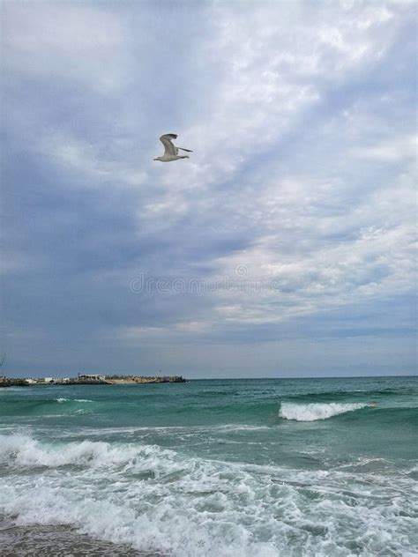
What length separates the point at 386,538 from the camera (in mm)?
5859

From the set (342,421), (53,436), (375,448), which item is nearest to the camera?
(375,448)

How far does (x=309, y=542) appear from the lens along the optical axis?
5797 millimetres

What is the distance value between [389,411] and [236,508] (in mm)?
15034

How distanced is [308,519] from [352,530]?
26.6 inches

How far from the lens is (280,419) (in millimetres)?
20094

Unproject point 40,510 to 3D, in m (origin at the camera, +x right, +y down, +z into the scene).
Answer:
(-2.91, 4.00, 7.46)

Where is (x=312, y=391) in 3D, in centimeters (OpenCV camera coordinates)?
(1108, 1212, 4628)

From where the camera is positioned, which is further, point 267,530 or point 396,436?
point 396,436

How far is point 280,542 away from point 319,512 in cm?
125

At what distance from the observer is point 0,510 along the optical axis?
7.56m

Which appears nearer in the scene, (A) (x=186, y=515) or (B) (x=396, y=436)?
(A) (x=186, y=515)

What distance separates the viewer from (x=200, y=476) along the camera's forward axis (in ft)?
29.7

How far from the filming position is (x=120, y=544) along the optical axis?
6.07 m

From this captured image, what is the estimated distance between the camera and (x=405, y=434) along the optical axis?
14586 mm

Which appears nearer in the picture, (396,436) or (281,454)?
(281,454)

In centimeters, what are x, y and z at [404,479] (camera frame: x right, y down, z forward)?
(397, 408, 880)

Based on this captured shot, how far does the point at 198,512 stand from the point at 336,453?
5.86 metres

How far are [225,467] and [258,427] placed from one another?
25.3ft

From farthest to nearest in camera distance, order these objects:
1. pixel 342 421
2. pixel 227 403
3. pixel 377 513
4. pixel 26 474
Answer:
1. pixel 227 403
2. pixel 342 421
3. pixel 26 474
4. pixel 377 513

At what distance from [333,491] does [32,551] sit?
16.6 ft

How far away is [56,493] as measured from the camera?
8172 mm

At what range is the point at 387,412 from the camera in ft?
64.0
